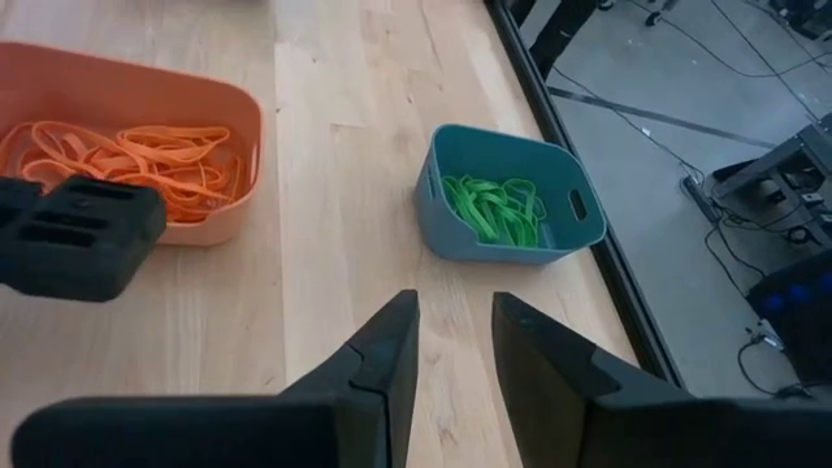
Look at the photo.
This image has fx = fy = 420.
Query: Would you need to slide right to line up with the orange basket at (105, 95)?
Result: no
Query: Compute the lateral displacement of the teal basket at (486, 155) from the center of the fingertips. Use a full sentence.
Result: Compared with the fingertips, the teal basket at (486, 155) sits off to the side by 4.9 cm to the right.
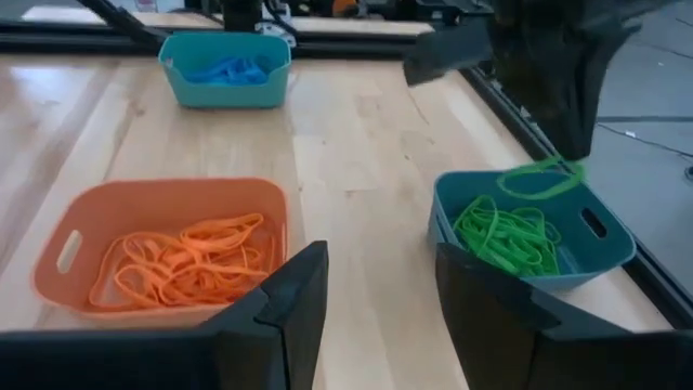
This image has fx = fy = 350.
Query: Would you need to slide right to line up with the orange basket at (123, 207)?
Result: no
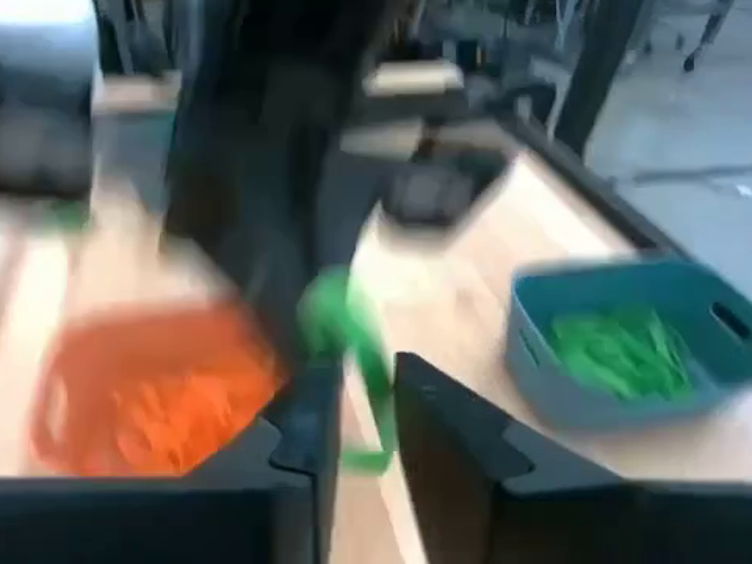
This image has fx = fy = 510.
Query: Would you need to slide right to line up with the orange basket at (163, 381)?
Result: no
